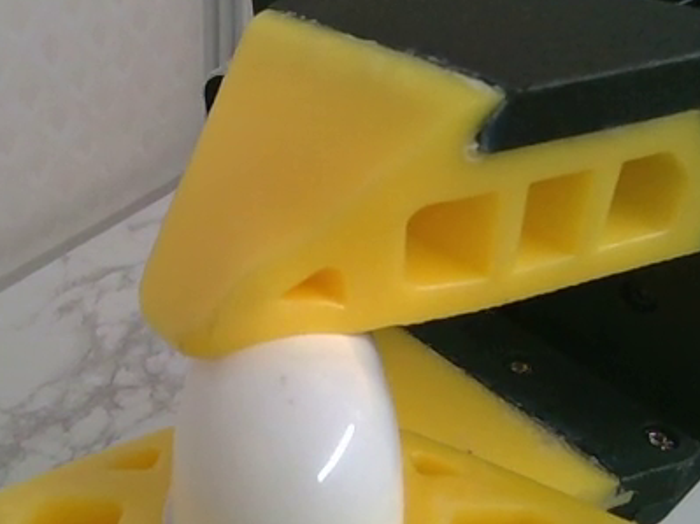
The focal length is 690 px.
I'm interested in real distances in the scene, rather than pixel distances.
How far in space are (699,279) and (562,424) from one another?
0.107 feet

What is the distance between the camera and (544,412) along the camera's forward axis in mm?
123

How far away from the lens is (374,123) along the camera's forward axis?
0.204 ft

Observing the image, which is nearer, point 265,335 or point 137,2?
point 265,335

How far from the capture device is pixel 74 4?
61.7 centimetres

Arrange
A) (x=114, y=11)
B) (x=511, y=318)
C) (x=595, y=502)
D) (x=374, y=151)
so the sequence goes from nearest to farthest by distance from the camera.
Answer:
1. (x=374, y=151)
2. (x=595, y=502)
3. (x=511, y=318)
4. (x=114, y=11)

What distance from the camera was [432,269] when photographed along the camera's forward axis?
0.232 feet

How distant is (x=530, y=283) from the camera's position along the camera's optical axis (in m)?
0.07

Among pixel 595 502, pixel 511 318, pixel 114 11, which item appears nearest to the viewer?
pixel 595 502

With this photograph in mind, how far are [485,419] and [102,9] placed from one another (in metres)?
0.65

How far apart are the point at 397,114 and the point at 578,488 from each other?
7.6 cm

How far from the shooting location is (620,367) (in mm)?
128

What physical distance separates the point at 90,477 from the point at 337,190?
0.04 metres

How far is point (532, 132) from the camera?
62mm

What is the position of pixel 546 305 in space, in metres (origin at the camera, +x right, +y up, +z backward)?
(0.038, -0.008, -0.136)

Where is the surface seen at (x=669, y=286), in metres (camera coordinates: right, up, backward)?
(0.051, -0.004, -0.115)

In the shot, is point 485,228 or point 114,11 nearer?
point 485,228

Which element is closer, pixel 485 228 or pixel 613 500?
pixel 485 228

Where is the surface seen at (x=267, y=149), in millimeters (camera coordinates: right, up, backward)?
(-8, 11, -69)

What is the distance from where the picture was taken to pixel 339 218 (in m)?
0.06

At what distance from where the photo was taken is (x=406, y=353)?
0.440ft
